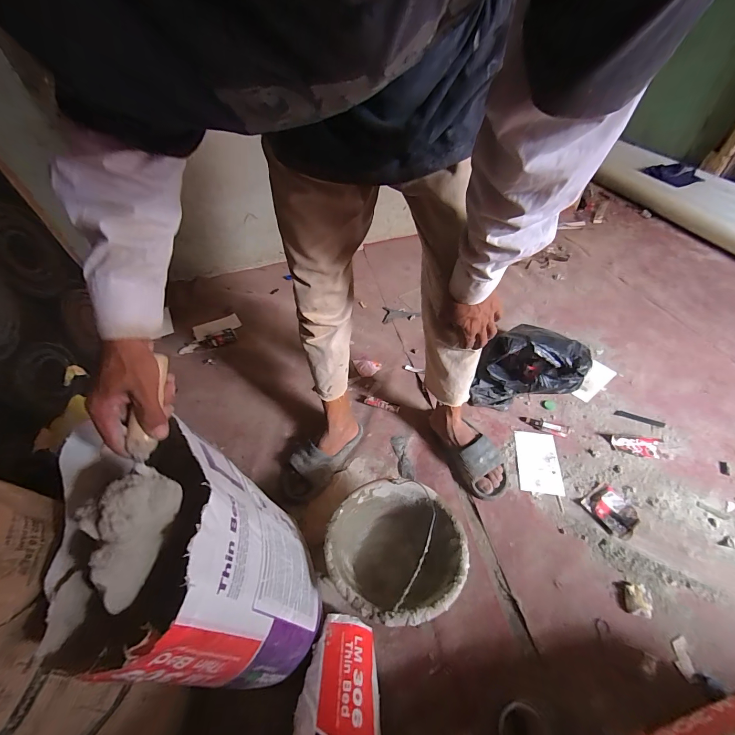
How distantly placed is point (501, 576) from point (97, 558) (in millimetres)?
733

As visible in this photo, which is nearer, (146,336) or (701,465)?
(146,336)

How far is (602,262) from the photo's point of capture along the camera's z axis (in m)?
1.51

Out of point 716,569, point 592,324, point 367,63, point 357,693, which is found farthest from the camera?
point 592,324

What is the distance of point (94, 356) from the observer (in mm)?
1041

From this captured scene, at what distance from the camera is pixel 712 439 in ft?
2.97

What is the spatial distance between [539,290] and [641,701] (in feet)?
4.18

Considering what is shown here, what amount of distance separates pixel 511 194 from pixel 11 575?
66.3 cm

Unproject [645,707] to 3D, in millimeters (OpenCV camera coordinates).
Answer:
(472, 577, 560)

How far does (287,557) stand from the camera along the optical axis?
1.827 ft

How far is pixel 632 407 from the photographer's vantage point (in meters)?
1.01

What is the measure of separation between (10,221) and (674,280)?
7.654 feet

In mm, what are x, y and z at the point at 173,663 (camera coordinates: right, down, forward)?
(-206, 315, 351)

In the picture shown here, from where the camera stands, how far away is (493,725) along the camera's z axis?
53.9 centimetres

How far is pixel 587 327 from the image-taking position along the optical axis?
1.24 meters

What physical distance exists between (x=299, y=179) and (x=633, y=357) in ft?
4.05

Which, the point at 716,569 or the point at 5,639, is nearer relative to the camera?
the point at 5,639

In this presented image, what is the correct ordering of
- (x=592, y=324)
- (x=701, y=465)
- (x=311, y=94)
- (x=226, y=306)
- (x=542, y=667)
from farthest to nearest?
(x=226, y=306), (x=592, y=324), (x=701, y=465), (x=542, y=667), (x=311, y=94)

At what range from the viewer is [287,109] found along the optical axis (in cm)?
23.5

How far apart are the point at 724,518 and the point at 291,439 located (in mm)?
1090

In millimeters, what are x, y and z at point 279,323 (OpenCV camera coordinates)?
(-382, -190, 1435)

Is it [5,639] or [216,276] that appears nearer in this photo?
[5,639]

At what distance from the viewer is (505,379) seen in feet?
3.40
